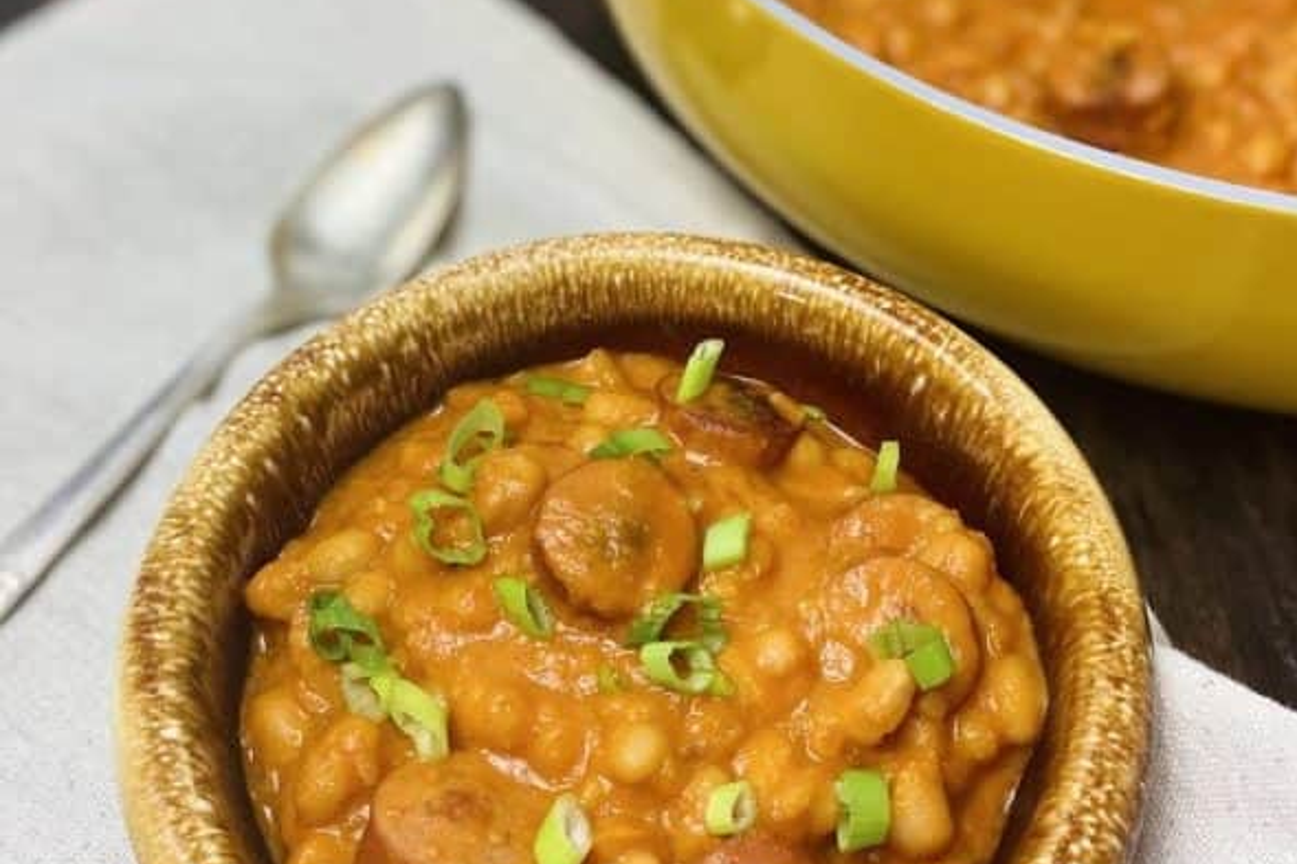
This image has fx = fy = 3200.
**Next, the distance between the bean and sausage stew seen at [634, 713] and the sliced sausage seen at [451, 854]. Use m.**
Roughly 0.035 m.

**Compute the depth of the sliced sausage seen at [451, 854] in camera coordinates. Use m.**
Roughly 0.406 m.

